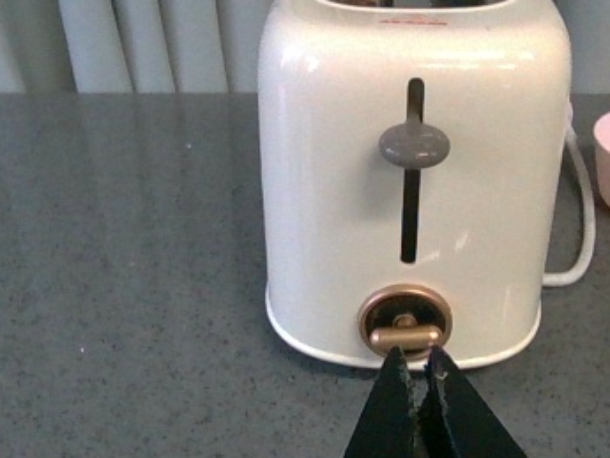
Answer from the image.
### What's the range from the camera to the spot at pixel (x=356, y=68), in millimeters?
236mm.

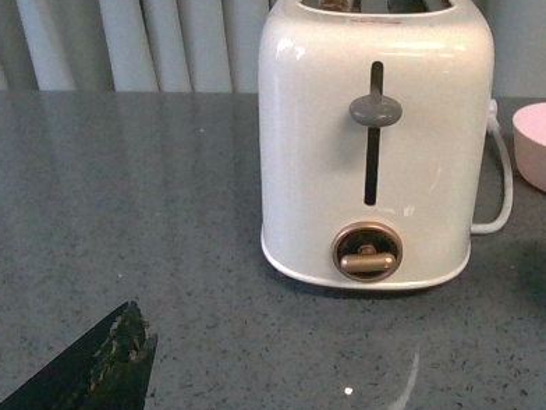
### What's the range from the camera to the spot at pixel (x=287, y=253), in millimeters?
304mm.

